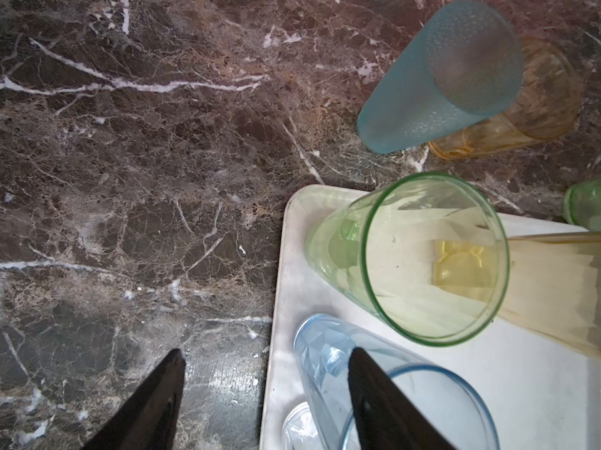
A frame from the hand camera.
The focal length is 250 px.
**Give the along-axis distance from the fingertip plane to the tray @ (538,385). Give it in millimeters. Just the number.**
111

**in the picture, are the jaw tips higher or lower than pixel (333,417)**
higher

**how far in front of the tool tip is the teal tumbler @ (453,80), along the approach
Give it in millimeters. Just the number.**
130

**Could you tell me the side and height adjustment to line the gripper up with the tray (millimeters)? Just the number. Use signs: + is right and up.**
(+311, -199)

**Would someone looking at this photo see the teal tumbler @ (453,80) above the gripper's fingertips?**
yes

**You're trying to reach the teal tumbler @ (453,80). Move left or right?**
right

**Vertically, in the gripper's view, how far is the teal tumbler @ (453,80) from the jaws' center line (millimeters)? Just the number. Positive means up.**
+88

